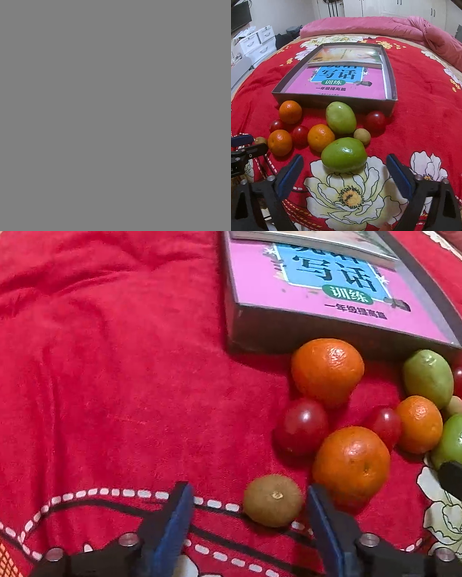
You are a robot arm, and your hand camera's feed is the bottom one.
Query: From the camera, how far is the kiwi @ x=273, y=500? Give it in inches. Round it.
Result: That's 4 inches.
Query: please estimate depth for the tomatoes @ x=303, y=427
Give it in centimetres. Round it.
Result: Depth: 13 centimetres.
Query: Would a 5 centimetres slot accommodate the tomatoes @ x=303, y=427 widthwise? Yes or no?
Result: yes
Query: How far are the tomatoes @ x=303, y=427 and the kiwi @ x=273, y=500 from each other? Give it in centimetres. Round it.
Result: Around 4 centimetres, point to point.
